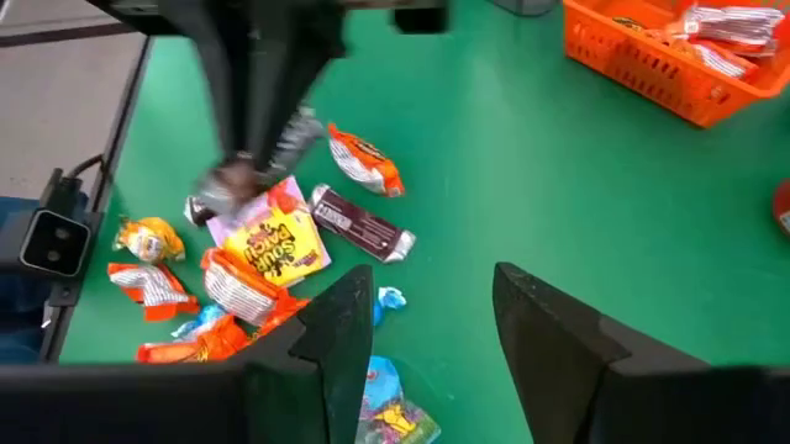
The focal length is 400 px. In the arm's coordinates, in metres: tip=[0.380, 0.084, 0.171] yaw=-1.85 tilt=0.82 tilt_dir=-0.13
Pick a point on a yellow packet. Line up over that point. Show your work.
Yellow packet: pixel (273, 241)
Going straight down, the gripper lands at: (449, 363)
Gap right in the picture ≈ -0.124 m
Gap up in the picture ≈ 0.085 m
Picture right, in the arm's axes = (cos(yaw), sin(yaw)) = (cos(-1.85), sin(-1.85)) = (-0.276, -0.961)
Picture up, in the arm's axes = (-sin(yaw), cos(yaw)) = (0.961, -0.276)
Move = gap right * picture right + gap up * picture up = -0.124 * (-0.276, -0.961) + 0.085 * (0.961, -0.276) = (0.116, 0.096) m
Goal = tip + move = (0.380, 0.084) + (0.116, 0.096) = (0.496, 0.180) m
Length of the move = sqrt(0.116^2 + 0.096^2) = 0.151 m
Lined up to begin with (within 0.02 m)? 0.151 >= 0.02, so no
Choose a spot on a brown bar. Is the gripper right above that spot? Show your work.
Brown bar: pixel (361, 222)
Going straight down, the gripper lands at: (449, 363)
Gap right in the picture ≈ -0.059 m
Gap up in the picture ≈ 0.097 m
Picture right, in the arm's axes = (cos(yaw), sin(yaw)) = (cos(-1.85), sin(-1.85)) = (-0.276, -0.961)
Picture up, in the arm's axes = (-sin(yaw), cos(yaw)) = (0.961, -0.276)
Move = gap right * picture right + gap up * picture up = -0.059 * (-0.276, -0.961) + 0.097 * (0.961, -0.276) = (0.110, 0.030) m
Goal = tip + move = (0.380, 0.084) + (0.110, 0.030) = (0.490, 0.114) m
Length of the move = sqrt(0.110^2 + 0.030^2) = 0.114 m
Lined up (within 0.02 m)? 0.114 >= 0.02, so no
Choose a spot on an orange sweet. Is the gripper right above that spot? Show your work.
Orange sweet: pixel (364, 157)
Going straight down, the gripper lands at: (449, 363)
Gap right in the picture ≈ -0.055 m
Gap up in the picture ≈ 0.146 m
Picture right, in the arm's axes = (cos(yaw), sin(yaw)) = (cos(-1.85), sin(-1.85)) = (-0.276, -0.961)
Picture up, in the arm's axes = (-sin(yaw), cos(yaw)) = (0.961, -0.276)
Move = gap right * picture right + gap up * picture up = -0.055 * (-0.276, -0.961) + 0.146 * (0.961, -0.276) = (0.155, 0.013) m
Goal = tip + move = (0.380, 0.084) + (0.155, 0.013) = (0.535, 0.097) m
Length of the move = sqrt(0.155^2 + 0.013^2) = 0.156 m
Lined up (within 0.02 m)? 0.156 >= 0.02, so no
